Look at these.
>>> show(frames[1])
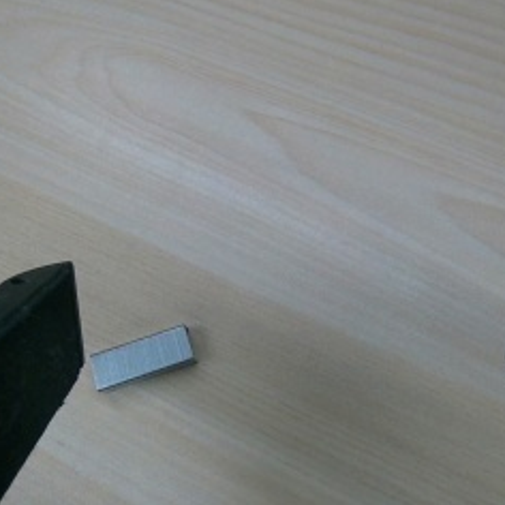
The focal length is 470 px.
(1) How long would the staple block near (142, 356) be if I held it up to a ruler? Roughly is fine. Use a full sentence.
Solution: The physical length of the staple block near (142, 356) comes to roughly 3 centimeters.
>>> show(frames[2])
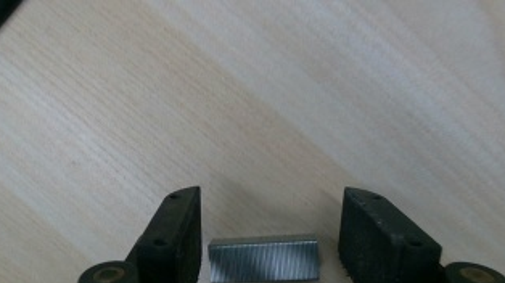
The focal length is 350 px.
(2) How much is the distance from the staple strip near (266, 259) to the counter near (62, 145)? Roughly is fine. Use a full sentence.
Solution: Taking depth into account, the staple strip near (266, 259) and the counter near (62, 145) are 8 centimeters apart.
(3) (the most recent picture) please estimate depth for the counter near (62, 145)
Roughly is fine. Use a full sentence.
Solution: The estimated depth of the counter near (62, 145) from the camera is 12 centimeters.
